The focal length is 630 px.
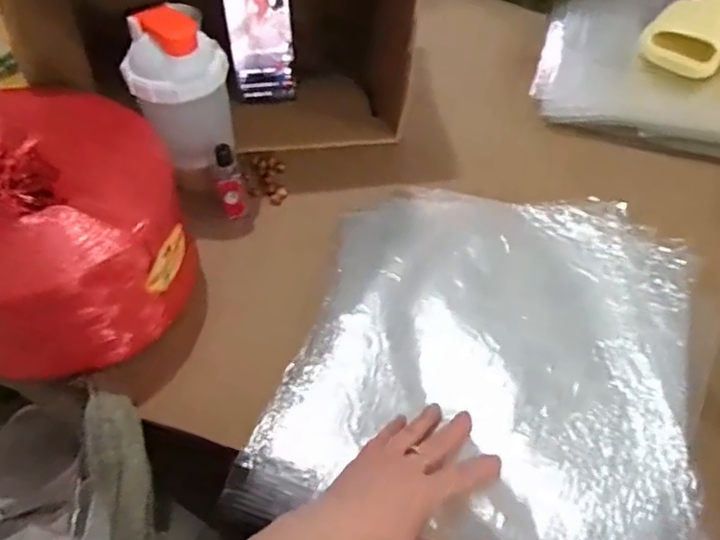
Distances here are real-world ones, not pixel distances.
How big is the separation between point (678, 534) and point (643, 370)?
0.480 ft

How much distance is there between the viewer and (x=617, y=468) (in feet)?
1.645

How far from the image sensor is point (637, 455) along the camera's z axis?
1.654ft

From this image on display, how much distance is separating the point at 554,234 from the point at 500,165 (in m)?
0.171

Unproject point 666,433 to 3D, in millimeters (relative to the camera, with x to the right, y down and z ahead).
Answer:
(259, 139, 512)

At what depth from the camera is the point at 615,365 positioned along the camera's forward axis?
561 mm

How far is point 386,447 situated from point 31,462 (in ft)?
1.194

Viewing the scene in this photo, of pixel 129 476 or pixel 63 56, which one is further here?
pixel 63 56

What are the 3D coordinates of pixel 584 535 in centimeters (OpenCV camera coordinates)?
(17.4, 20.6, 46.8)

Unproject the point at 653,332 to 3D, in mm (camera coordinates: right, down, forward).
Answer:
(279, 61, 581)

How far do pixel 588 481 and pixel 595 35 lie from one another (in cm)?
68.7

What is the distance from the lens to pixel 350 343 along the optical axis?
588mm

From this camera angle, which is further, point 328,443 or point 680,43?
point 680,43

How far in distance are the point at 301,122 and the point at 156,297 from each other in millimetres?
349

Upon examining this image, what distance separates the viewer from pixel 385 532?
44.0cm

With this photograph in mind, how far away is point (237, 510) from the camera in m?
0.503

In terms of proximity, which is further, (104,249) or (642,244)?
(642,244)

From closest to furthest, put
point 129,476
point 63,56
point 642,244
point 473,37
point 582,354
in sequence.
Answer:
1. point 129,476
2. point 582,354
3. point 642,244
4. point 63,56
5. point 473,37

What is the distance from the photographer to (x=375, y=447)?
1.631 feet

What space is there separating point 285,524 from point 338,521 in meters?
0.037

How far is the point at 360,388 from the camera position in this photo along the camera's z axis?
1.835 feet

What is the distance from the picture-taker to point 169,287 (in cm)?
59.7

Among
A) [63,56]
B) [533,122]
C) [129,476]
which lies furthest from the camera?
[533,122]
